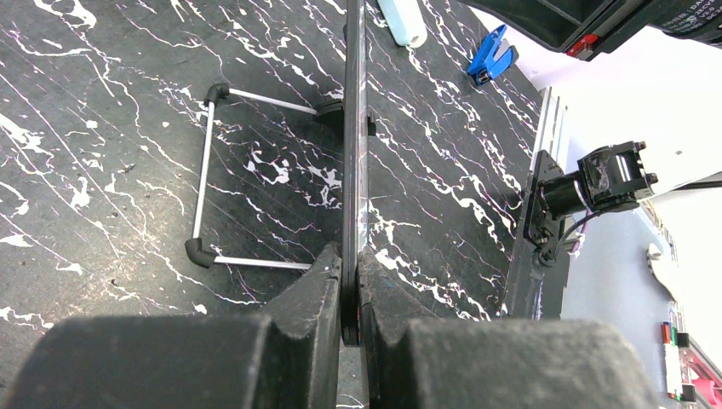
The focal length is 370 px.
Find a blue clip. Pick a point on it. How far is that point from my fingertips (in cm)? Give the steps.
Where the fingertips would meet: pixel (348, 252), depth ~ 14.9 cm
Blue clip: pixel (497, 55), depth ~ 60.3 cm
Ahead = object depth - fingertip depth = 60.3 - 14.9 = 45.4 cm
Right of the fingertips ~ 23.9 cm
Down from the fingertips ~ -26.9 cm
Straight-line distance = sqrt(ahead**2 + right**2 + down**2) = sqrt(45.4**2 + 23.9**2 + (-26.9)**2) = 57.9 cm
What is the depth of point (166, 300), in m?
0.254
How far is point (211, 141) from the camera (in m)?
0.306
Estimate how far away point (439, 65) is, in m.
0.542
